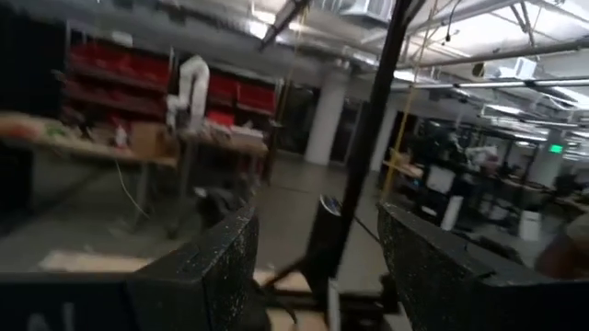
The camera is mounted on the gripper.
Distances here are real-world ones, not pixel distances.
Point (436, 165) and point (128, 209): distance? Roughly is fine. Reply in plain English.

Point (436, 165) and point (128, 209) sit about 3.9m from each other.

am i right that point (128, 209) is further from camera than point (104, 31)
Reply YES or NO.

NO

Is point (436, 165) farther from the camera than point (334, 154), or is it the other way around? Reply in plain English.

Checking point (436, 165) against point (334, 154), the farther from the camera turns out to be point (334, 154).

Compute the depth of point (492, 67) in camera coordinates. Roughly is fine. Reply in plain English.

The camera is separated from point (492, 67) by 4.7m.

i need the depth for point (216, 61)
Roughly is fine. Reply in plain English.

The z-distance from the camera to point (216, 61) is 4.7m.

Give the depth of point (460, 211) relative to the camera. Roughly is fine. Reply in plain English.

The camera sees point (460, 211) at a depth of 4.2m.

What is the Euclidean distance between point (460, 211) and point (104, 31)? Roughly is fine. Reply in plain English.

The estimated distance from point (104, 31) to point (460, 211) is 5.6m.

